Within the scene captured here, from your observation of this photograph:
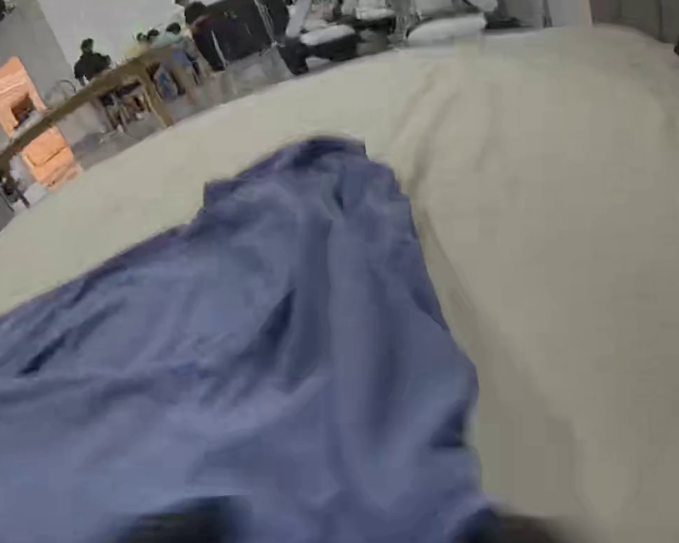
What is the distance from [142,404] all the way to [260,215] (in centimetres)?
18.3

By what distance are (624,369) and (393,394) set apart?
119 millimetres

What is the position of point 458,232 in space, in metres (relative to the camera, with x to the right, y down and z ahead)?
(0.084, -0.030, 0.278)

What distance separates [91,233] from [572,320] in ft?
2.114

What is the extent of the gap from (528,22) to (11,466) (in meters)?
3.873

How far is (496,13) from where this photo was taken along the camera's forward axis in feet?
6.397

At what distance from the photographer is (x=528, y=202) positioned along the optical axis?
283mm

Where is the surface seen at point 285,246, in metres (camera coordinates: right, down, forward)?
(-0.039, -0.018, 0.288)

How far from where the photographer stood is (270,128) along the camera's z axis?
631 millimetres

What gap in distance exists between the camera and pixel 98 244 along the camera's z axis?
50.4cm

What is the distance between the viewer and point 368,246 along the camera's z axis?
26.1cm

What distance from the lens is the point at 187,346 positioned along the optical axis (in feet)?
0.814

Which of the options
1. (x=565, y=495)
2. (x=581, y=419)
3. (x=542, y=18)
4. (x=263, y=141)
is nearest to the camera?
(x=565, y=495)

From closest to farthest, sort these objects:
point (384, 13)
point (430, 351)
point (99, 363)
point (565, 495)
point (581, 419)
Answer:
1. point (565, 495)
2. point (581, 419)
3. point (430, 351)
4. point (99, 363)
5. point (384, 13)

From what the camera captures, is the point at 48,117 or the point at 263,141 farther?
the point at 48,117

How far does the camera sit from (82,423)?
0.724 ft

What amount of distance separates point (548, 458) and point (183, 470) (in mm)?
153

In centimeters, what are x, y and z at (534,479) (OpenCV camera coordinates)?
(8.3, 8.5, 13.9)

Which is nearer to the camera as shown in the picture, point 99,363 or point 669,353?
point 669,353

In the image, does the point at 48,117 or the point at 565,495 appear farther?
the point at 48,117

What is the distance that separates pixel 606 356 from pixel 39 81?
8.049 meters

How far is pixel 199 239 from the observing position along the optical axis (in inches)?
14.00

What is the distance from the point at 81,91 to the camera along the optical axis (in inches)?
60.67
